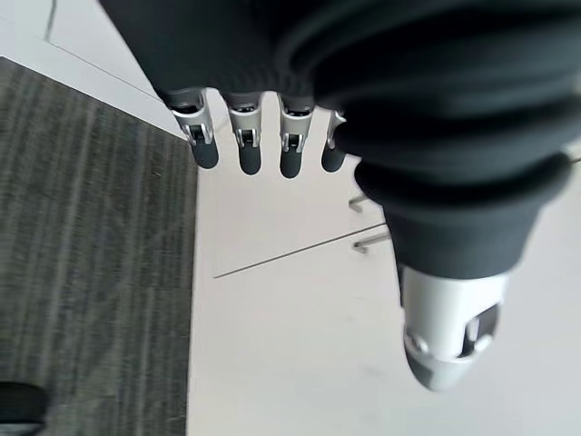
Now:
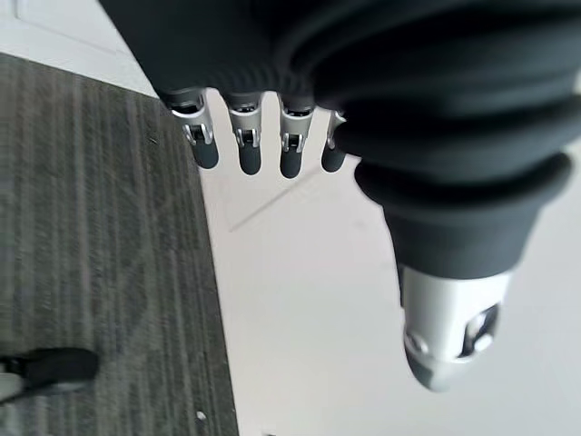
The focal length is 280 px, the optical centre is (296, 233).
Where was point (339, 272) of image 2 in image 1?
[319, 352]
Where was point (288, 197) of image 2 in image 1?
[279, 261]
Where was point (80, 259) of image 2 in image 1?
[53, 287]
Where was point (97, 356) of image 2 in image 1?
[48, 396]
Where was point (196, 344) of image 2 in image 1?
[156, 393]
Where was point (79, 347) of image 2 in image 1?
[31, 384]
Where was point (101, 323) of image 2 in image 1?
[59, 360]
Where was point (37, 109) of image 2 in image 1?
[46, 128]
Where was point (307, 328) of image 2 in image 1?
[276, 403]
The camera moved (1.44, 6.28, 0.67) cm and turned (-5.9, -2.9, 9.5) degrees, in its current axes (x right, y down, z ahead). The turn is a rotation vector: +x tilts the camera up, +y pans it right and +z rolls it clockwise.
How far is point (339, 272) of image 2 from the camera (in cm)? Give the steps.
In image 1: (319, 352)
Lens distortion: small
Without the rotation = (319, 352) rotated by (5.9, 2.9, -9.5) degrees = (349, 314)
Disparity in y = 314 - 272 = 42 px
Pixels from centre = 314 - 233 = 81 px
Depth = (focal length × move down - pixels from centre × move ahead) / disparity = (280 × 6.28 - 81 × 0.67) / 42 = (1758.4 - 54.27) / 42 = 1704.13 / 42 = 40.6 cm
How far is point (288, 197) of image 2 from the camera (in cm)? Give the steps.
In image 1: (279, 261)
Lens distortion: small
Without the rotation = (279, 261) rotated by (5.9, 2.9, -9.5) degrees = (296, 233)
Disparity in y = 233 - 197 = 36 px
Pixels from centre = 233 - 233 = 0 px
Depth = (focal length × move down - pixels from centre × move ahead) / disparity = (280 × 6.28 - 0 × 0.67) / 36 = (1758.4 - 0) / 36 = 1758.4 / 36 = 48.8 cm
